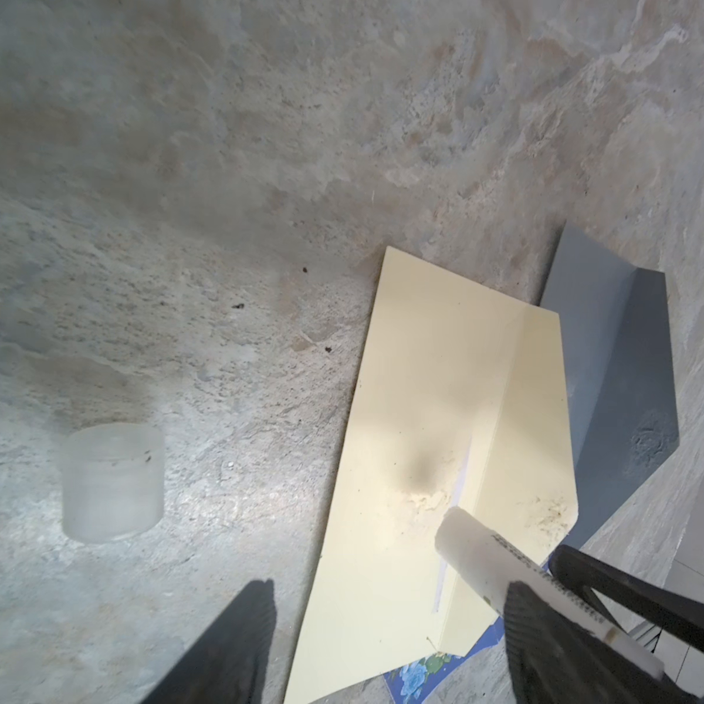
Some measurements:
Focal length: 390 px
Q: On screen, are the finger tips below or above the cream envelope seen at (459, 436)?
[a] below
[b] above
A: a
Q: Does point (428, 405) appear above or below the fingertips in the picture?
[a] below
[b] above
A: b
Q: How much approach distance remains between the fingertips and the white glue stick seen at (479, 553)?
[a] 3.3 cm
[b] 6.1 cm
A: b
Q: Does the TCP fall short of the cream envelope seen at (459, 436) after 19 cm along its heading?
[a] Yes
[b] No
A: b
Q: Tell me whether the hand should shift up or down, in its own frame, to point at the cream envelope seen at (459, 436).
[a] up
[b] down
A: b
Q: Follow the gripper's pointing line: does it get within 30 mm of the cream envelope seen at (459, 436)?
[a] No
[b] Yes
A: a
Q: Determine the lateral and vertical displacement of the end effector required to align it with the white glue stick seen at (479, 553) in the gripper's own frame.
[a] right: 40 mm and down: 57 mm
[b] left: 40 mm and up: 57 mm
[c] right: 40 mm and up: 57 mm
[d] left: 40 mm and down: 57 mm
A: a
